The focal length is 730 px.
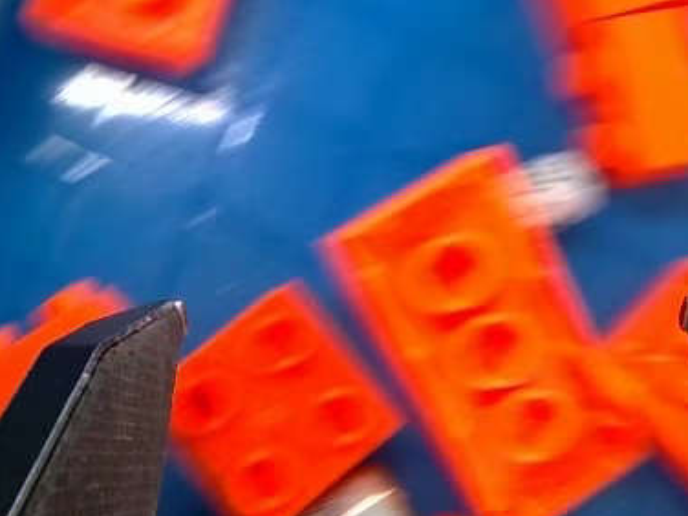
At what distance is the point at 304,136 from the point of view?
14.1 cm

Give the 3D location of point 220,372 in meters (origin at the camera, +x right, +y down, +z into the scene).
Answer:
(-0.020, 0.019, 0.118)

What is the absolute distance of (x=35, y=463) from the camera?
0.06 m

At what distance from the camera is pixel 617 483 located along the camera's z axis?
12.6 cm

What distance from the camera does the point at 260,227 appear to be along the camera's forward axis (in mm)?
136

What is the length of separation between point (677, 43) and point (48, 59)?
0.394 feet

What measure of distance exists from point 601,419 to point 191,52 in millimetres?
100

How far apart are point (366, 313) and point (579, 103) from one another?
0.197 feet

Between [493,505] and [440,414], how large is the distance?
1.7 cm

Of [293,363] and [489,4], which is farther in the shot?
[489,4]

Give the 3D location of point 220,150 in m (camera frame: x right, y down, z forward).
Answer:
(-0.024, -0.020, 0.139)

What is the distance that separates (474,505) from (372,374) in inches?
1.14

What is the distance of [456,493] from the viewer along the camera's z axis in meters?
0.13

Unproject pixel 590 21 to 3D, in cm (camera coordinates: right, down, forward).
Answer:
(4.7, -4.5, 14.0)

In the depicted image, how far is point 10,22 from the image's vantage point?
136mm

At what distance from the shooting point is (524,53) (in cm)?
14.7

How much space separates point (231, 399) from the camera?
11.7 centimetres

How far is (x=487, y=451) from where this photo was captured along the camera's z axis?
0.12 metres

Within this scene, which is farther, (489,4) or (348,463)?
(489,4)
